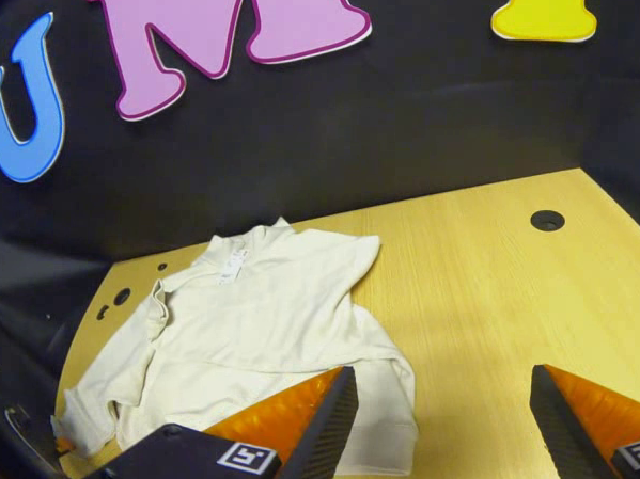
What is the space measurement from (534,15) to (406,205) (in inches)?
15.97

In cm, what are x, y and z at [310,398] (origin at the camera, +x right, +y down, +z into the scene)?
(-0.8, 7.1, 12.5)

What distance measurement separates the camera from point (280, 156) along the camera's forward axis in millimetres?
513

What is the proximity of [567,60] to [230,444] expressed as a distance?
569mm

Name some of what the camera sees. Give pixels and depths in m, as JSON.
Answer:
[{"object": "garment", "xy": [248, 336], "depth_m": 0.451}, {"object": "table", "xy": [558, 304], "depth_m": 0.312}]

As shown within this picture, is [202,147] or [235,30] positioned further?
[202,147]

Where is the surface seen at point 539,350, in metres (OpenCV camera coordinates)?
(0.214, 0.135, 0.283)

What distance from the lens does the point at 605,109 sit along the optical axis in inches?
14.90

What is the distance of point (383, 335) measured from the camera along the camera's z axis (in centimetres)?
37.7

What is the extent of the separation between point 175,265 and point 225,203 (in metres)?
0.210

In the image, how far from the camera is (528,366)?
27.6cm

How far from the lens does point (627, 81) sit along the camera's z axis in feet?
1.075

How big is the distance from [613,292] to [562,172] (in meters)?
0.320

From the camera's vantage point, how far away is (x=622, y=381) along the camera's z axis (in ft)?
0.679

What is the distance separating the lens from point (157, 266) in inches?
28.08

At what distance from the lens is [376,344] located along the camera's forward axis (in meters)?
0.369

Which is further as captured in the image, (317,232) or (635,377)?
(317,232)
